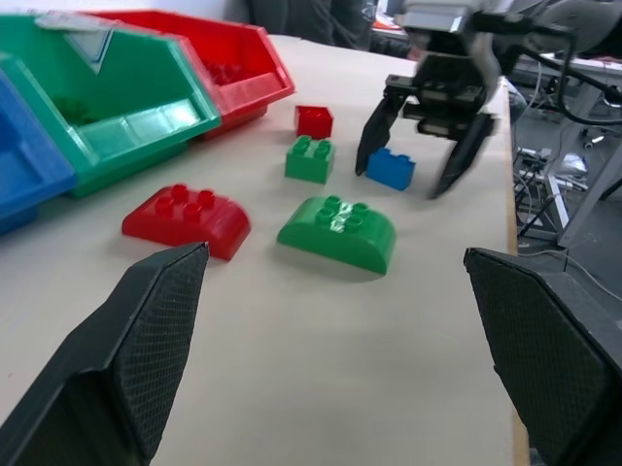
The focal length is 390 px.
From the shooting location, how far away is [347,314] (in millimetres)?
179

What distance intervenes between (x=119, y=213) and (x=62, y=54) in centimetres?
17.2

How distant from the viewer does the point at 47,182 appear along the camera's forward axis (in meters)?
0.184

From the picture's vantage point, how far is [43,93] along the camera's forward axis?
195 millimetres

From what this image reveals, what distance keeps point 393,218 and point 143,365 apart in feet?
0.686

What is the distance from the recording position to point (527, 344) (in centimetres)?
7.4

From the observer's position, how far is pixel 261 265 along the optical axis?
7.96 inches

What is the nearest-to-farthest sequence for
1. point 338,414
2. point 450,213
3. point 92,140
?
point 338,414, point 92,140, point 450,213

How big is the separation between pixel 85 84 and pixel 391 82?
0.812 ft

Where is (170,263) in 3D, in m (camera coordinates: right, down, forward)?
(-0.029, 0.006, 0.079)

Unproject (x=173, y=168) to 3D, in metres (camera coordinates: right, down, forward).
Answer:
(-0.102, -0.049, 0.284)

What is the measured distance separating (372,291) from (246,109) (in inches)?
7.99

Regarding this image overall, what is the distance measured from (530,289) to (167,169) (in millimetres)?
262

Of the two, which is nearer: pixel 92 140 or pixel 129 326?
pixel 129 326

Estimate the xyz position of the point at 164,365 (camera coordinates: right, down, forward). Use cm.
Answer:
(-2.7, 2.5, 7.1)

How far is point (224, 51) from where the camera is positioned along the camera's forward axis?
15.41 inches

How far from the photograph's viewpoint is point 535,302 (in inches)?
2.84

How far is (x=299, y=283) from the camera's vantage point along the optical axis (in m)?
0.193

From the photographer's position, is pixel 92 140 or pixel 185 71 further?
pixel 185 71

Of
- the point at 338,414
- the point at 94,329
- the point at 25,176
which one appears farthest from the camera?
the point at 25,176

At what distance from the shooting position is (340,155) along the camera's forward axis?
0.332 meters

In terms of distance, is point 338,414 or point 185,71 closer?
point 338,414

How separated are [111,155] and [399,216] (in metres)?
0.181
